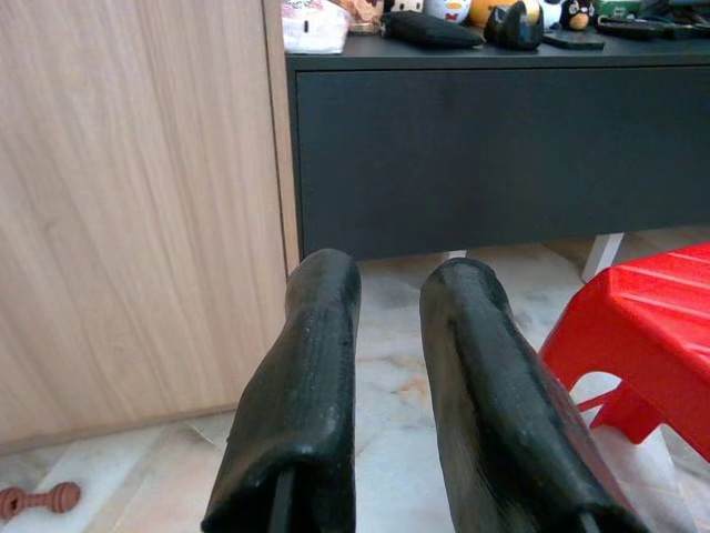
Query: Pixel (x=346, y=178) further away than pixel (x=107, y=21)? Reply YES or NO.
Result: YES.
Query: Give me the depth of pixel (x=324, y=23).
Result: 22.9 in.
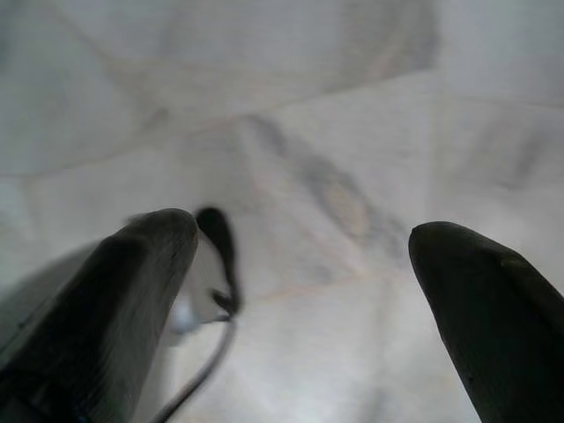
Query: Pixel (x=453, y=323) further away than pixel (x=230, y=220)? Reply YES or NO.
Result: NO.
Query: Give me the depth of pixel (x=279, y=403).
Result: 25.4 in.
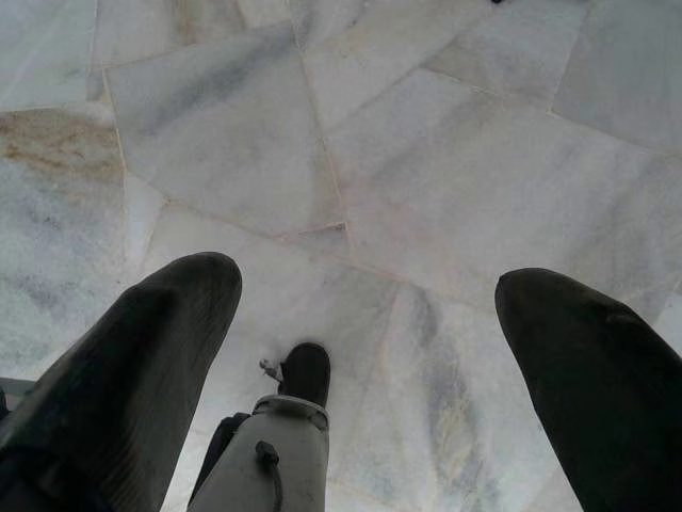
Query: Give me the depth of pixel (x=453, y=216).
Result: 26.1 in.
